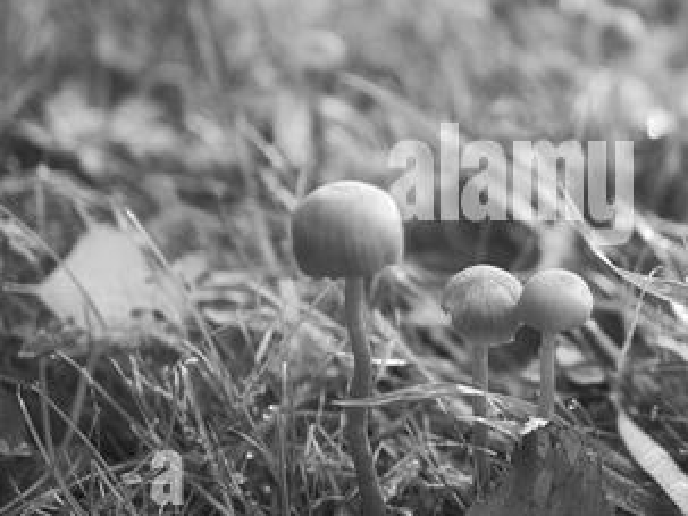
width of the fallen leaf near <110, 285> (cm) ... 2.6
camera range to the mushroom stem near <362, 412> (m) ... 0.274
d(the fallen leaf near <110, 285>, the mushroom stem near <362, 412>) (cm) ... 7.5
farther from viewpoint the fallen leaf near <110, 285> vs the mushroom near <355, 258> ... fallen leaf
